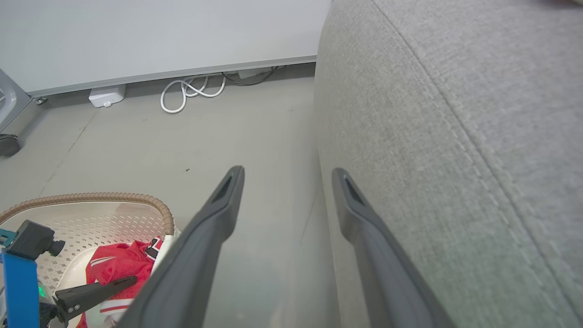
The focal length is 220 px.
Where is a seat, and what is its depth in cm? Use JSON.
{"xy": [455, 113], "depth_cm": 10.4}
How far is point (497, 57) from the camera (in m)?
0.106
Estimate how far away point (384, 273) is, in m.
0.060
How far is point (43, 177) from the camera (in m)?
0.526
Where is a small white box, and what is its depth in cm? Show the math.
Location: (106, 96)
Edge pixels: (89, 99), (124, 94)
Size in pixels = √((124 - 89)² + (99 - 94)²) = 35 px
True size ≈ 10.1 cm
Distance = focal length · true size / size in pixels = 220 · 10.1 / 35 = 63.5 cm
